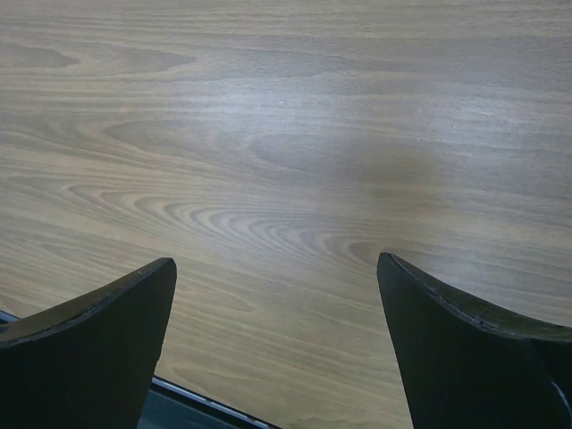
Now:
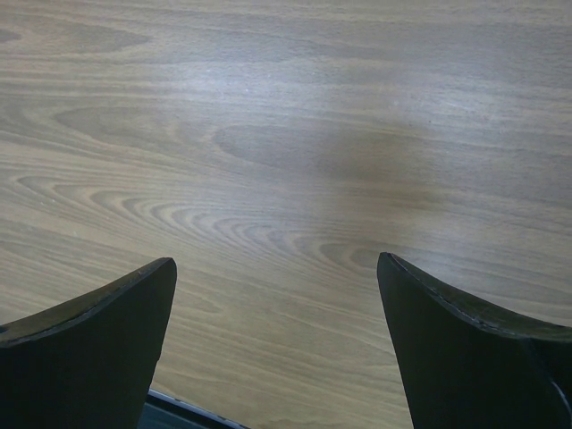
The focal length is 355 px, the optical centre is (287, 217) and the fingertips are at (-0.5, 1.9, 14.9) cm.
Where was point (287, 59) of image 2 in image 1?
[318, 73]
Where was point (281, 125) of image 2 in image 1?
[313, 133]
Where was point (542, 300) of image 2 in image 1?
[567, 295]
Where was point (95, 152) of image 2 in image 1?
[140, 161]
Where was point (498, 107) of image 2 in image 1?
[516, 112]
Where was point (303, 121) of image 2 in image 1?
[333, 129]
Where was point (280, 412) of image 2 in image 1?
[309, 410]
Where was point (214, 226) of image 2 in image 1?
[248, 228]
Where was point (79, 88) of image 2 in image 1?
[129, 104]
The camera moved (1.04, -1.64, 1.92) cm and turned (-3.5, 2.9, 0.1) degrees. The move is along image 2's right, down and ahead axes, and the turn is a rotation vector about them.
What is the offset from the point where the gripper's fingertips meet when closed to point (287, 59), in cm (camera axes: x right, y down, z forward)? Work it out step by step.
Same point in image 1: (318, 73)
Lens distortion: small, but the shift is too small to rely on once the turn is undone
Depth by eye ≈ 24.0 cm
Right of the camera = (x - centre x) × depth / focal length = (287 - 287) × 24.0 / 355 = 0.0 cm
Down from the camera = (y - centre y) × depth / focal length = (59 - 217) × 24.0 / 355 = -10.7 cm
Offset = (right, down, depth) - fingertips = (0.0, -10.7, 24.0) - (-0.5, 1.9, 14.9) = (0.5, -12.6, 9.1) cm
If I closed now, would that point be between the fingertips? no
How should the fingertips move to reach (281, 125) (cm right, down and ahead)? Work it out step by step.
Same point in image 1: (313, 133)
Lens distortion: small
Corrected for the turn = (313, 133) rotated by (3.5, -2.9, -0.1) degrees = (295, 110)
Shift in y = 110 - 125 = -15 px
Pixels from centre = 110 - 217 = -107 px
Depth = (focal length × move down - pixels from centre × move ahead) / shift = (355 × (-1.64) - (-107) × 1.92) / (-15) = (-582.2 - (-205.44)) / (-15) = -376.76 / (-15) = 25.1 cm
Right of the camera = (x - centre x) × depth / focal length = (281 - 287) × 25.1 / 355 = -0.4 cm
Down from the camera = (y - centre y) × depth / focal length = (125 - 217) × 25.1 / 355 = -6.5 cm
Offset = (right, down, depth) - fingertips = (-0.4, -6.5, 25.1) - (-0.5, 1.9, 14.9) = (0.1, -8.4, 10.2) cm
If I closed now, would that point be between the fingertips? no
